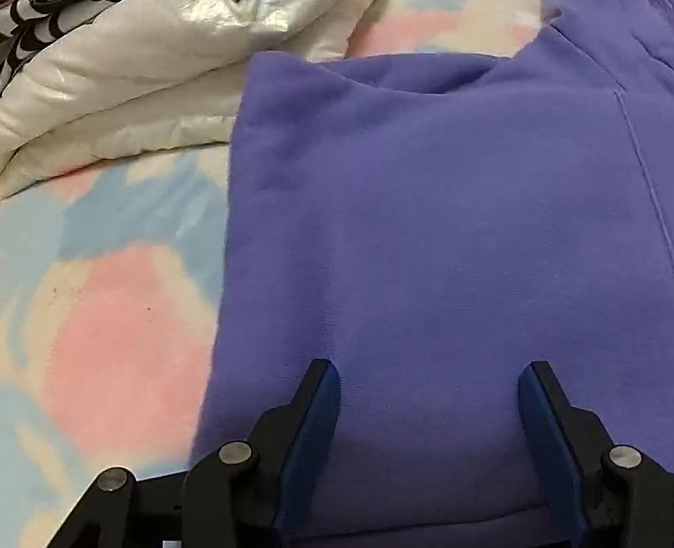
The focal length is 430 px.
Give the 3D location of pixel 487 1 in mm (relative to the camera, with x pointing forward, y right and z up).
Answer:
(272, 107, 213)

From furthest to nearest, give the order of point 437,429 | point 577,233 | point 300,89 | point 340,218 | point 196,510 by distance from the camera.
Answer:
point 300,89 > point 340,218 > point 577,233 > point 437,429 > point 196,510

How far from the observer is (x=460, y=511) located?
0.091 m

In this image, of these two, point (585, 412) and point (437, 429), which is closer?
point (585, 412)

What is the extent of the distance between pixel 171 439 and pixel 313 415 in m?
0.060

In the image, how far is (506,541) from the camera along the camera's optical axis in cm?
8.3

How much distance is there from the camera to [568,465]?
0.069 meters

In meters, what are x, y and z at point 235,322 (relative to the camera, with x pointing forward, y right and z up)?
(0.128, -0.031, -0.014)

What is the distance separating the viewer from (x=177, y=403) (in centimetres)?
13.2

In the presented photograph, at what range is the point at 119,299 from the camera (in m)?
0.162

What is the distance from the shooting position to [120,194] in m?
0.205

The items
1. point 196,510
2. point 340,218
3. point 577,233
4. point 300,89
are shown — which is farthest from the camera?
point 300,89

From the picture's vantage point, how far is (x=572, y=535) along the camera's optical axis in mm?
59

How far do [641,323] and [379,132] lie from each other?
0.396ft

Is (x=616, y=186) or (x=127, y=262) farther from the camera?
(x=127, y=262)

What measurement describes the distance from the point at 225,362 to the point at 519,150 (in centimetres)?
12.6

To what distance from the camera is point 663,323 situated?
0.101 m

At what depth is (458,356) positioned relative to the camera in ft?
0.370

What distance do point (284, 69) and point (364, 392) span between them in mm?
136

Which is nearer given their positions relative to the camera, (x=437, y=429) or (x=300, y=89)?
(x=437, y=429)

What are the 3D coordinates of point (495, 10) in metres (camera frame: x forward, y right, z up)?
(0.262, 0.109, 0.197)

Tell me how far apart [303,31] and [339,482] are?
0.646ft

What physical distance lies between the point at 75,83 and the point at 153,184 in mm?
73
